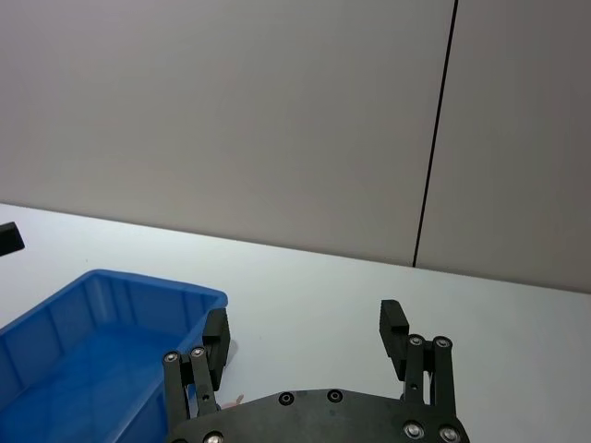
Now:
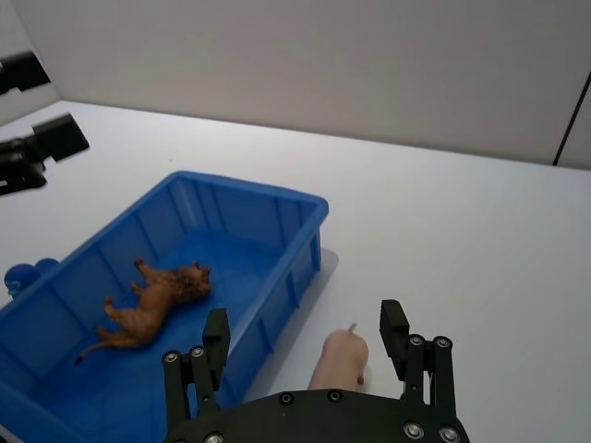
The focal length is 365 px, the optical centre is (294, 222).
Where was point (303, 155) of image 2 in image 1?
[213, 256]
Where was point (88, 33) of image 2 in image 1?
[16, 143]
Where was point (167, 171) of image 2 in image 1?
[84, 269]
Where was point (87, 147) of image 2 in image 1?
[22, 247]
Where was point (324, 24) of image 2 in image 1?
[232, 152]
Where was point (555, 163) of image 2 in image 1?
[414, 265]
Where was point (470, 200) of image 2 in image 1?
[349, 292]
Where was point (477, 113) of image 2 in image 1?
[353, 224]
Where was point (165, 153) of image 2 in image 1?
[82, 253]
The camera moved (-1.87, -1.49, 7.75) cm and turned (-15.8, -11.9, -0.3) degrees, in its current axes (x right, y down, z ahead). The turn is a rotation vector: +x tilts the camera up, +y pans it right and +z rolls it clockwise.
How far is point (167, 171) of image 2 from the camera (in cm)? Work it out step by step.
Same point in image 1: (84, 269)
Lens distortion: small
With the camera's turn undone = (84, 269) rotated by (15.8, 11.9, 0.3) degrees = (175, 167)
Parallax in x = 175 - 167 = 8 px, too small to triangulate
Depth ≈ 53.0 cm
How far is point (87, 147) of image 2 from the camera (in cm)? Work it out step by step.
Same point in image 1: (22, 247)
Lens distortion: small
With the camera's turn undone = (22, 247) rotated by (15.8, 11.9, 0.3) degrees = (122, 147)
Parallax in x = 122 - 87 = 35 px
Pixels from centre = 122 - 294 = -172 px
Depth = (focal length · move right - pixels from centre · move ahead) / parallax = (365 · (-1.87) - (-172) · 7.75) / 35 = (-682.55 - (-1333)) / 35 = 650.45 / 35 = 18.6 cm
